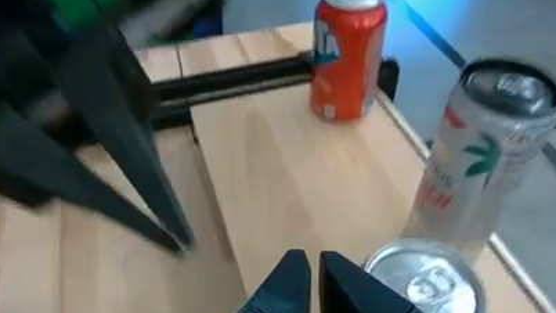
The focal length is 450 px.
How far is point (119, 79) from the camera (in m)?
0.167
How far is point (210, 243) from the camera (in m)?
0.419
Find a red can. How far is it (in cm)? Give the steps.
Location: (351, 11)
Edges: (315, 46), (380, 53)
Span in the image = √((380 − 315)² + (53 − 46)²) = 65 px
Actual span ≈ 6.0 cm
Depth = focal length × actual span / span in the image = 450 × 6.0 / 65 = 41.5 cm
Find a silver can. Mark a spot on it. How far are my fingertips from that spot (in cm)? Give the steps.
Where the fingertips would meet: pixel (322, 273), depth ≈ 10.9 cm
Silver can: pixel (505, 101), depth ≈ 23.4 cm
Ahead = object depth − fingertip depth = 23.4 − 10.9 = 12.5 cm
Right of the fingertips ≈ 10.8 cm
Down from the fingertips ≈ -6.8 cm
Distance = √(ahead² + right² + down²) = √(12.5² + 10.8² + (-6.8)²) = 17.9 cm
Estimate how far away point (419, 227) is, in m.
0.322
